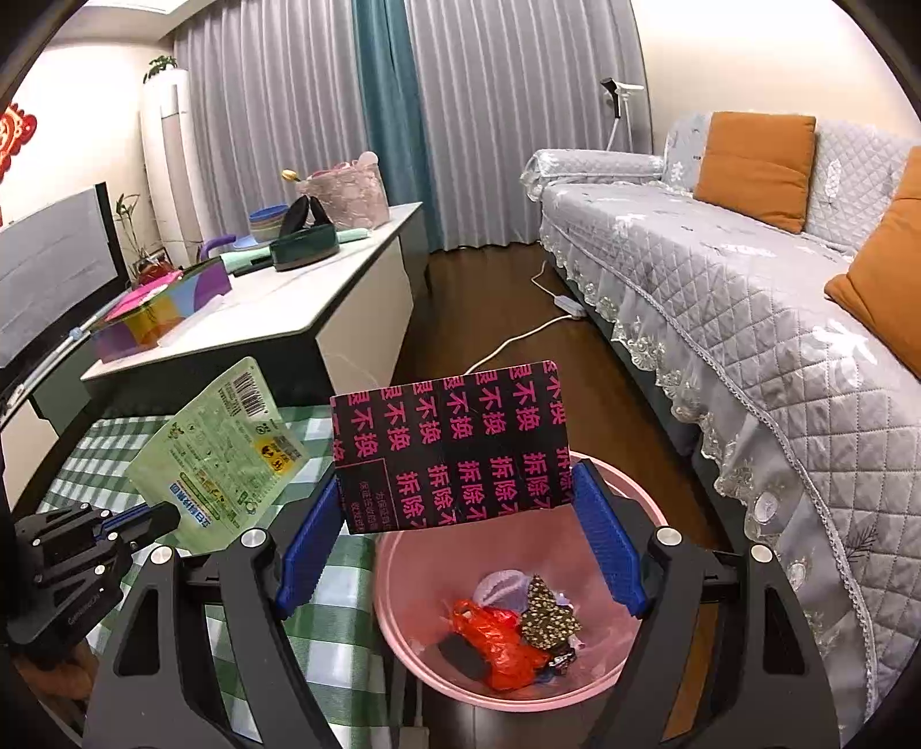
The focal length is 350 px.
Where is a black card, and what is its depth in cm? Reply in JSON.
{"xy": [452, 447], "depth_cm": 11.2}
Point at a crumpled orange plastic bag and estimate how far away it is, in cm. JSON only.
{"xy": [495, 640], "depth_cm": 31.3}
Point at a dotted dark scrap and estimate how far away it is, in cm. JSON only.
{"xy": [550, 614], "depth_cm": 35.3}
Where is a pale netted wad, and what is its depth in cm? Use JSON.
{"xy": [501, 582], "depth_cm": 37.2}
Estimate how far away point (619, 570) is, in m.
0.070
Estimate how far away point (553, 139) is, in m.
1.699
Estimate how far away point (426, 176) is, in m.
1.848
